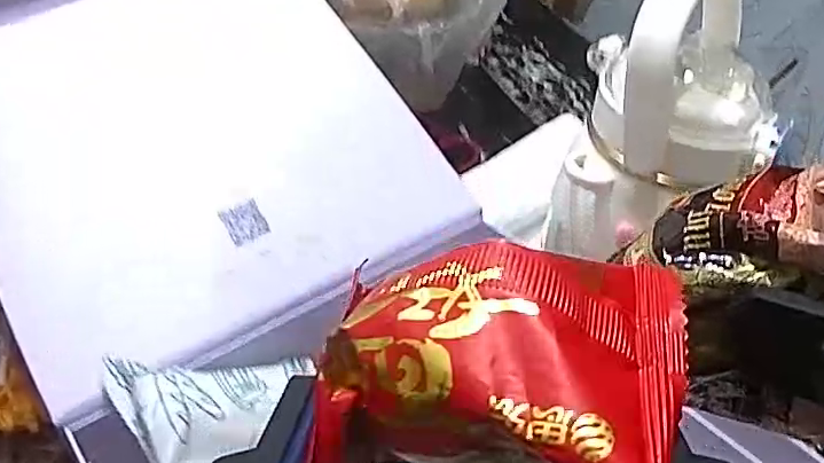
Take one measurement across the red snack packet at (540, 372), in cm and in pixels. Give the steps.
Actual span ~ 5.4 cm
Edges: (322, 364), (685, 378)
Apparent span = sqrt((685 - 322)**2 + (378 - 364)**2) = 363 px
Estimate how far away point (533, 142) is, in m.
0.462
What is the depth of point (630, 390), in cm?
9.3
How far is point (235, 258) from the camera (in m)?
0.288
